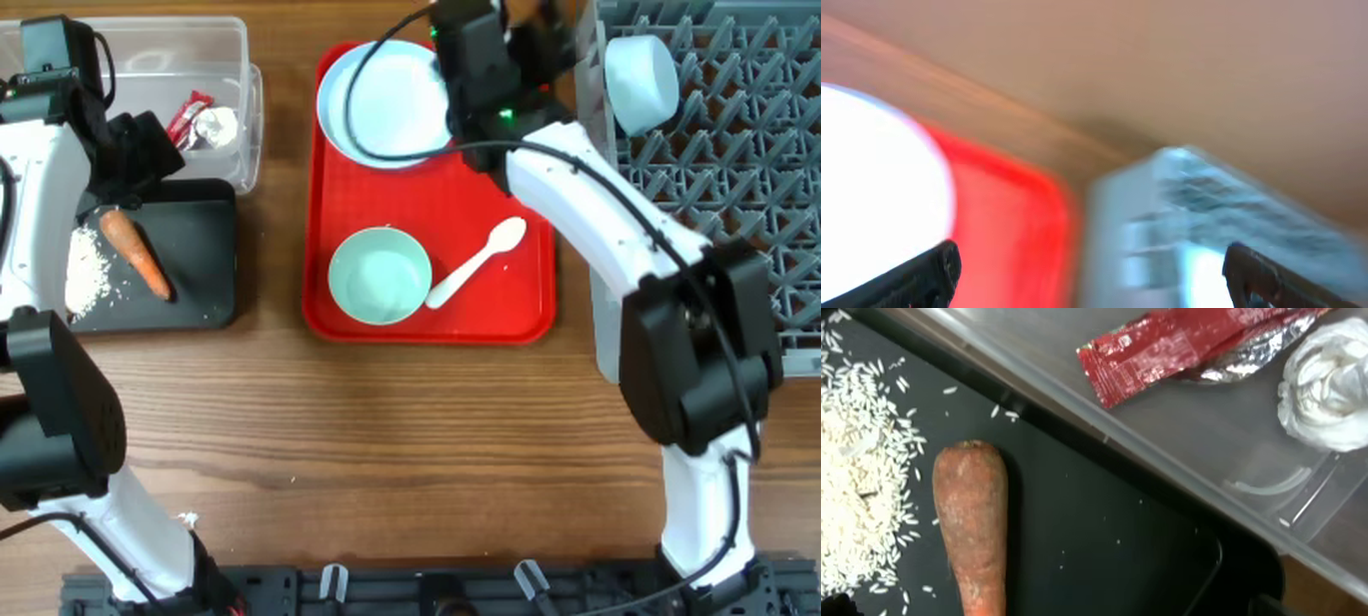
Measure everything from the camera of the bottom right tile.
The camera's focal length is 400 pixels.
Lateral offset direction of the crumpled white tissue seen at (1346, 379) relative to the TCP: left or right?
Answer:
right
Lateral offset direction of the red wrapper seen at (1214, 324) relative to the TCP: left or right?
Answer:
right
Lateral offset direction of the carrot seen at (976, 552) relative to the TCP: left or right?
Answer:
left
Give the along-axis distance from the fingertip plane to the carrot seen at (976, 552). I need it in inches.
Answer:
roughly 3.1 in
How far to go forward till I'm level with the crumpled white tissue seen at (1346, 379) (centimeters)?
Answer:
roughly 8.9 cm
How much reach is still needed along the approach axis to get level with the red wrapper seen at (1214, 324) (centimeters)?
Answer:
roughly 11.5 cm
